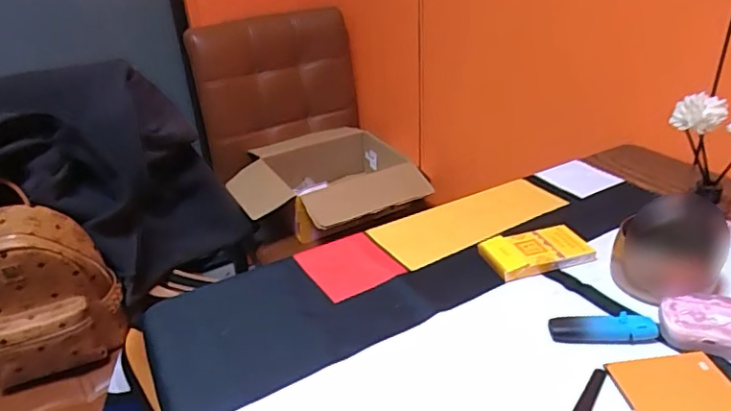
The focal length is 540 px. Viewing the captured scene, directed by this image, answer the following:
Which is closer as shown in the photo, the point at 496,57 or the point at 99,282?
the point at 99,282

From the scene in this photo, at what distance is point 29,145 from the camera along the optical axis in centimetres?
80.6

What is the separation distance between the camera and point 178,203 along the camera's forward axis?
1.056 meters

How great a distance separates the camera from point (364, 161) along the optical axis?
1.395 metres

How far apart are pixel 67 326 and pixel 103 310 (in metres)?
0.060

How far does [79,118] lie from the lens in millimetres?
963

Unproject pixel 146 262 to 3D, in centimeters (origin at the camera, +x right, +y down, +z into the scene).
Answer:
(-42.4, 11.0, 105.2)

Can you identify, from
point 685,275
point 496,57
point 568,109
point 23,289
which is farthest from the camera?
point 568,109

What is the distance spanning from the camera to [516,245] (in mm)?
564

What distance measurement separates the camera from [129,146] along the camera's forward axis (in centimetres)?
99.7

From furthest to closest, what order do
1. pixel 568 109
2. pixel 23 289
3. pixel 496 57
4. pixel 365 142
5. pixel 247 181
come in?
pixel 568 109 > pixel 496 57 > pixel 365 142 > pixel 247 181 > pixel 23 289

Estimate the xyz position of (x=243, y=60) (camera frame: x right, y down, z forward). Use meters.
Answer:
(-0.303, -0.358, 1.349)

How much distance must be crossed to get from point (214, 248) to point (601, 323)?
826mm

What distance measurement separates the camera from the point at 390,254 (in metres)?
0.577

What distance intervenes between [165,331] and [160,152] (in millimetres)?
587

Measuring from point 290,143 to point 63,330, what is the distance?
2.307 ft

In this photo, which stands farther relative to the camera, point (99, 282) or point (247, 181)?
point (247, 181)

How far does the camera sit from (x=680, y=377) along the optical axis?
41.2cm

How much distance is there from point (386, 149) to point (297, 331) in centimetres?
92.1

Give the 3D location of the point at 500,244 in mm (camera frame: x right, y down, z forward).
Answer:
(139, 40, 563)

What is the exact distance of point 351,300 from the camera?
1.707 ft

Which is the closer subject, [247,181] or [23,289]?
[23,289]

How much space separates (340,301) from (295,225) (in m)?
0.653
